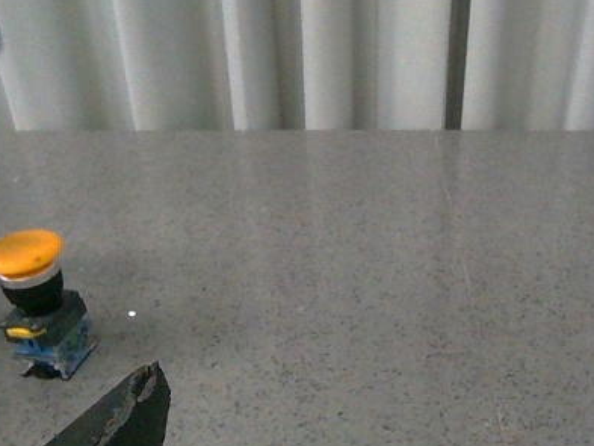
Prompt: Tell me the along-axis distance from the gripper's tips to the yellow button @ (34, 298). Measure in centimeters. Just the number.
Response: 17.4

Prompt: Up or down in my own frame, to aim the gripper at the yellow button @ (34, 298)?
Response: down

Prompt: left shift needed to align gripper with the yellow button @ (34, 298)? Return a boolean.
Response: true

